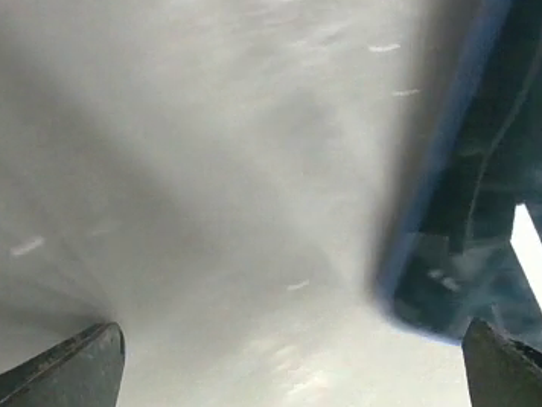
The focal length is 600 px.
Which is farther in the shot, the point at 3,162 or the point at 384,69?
the point at 384,69

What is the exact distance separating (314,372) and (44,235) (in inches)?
3.70

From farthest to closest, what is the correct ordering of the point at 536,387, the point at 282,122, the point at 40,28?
the point at 282,122 → the point at 40,28 → the point at 536,387

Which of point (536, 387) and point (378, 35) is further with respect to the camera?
point (378, 35)

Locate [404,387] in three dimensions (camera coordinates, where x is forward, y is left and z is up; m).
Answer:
(0.206, -0.048, -0.066)

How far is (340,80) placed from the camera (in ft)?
0.501

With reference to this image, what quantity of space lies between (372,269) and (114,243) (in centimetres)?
7.8

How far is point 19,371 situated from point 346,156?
9.6 centimetres

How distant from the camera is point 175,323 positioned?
0.519 ft

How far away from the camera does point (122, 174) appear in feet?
0.454

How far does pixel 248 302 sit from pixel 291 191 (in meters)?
0.034

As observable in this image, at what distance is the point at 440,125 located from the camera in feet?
0.558

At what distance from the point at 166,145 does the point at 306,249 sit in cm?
5.1

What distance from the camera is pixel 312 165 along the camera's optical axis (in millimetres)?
158

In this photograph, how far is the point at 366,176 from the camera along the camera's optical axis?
16.6 cm

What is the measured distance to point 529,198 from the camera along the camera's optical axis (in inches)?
6.65

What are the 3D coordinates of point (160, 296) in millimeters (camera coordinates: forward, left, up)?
(153, 29, -24)

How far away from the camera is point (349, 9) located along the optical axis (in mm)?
147

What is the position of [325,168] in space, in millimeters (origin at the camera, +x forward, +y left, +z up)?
(160, -14, 9)

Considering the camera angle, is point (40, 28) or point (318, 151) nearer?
point (40, 28)

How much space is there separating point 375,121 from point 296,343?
0.070m

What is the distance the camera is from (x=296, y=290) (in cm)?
17.1

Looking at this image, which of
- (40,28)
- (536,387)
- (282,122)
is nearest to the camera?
(536,387)
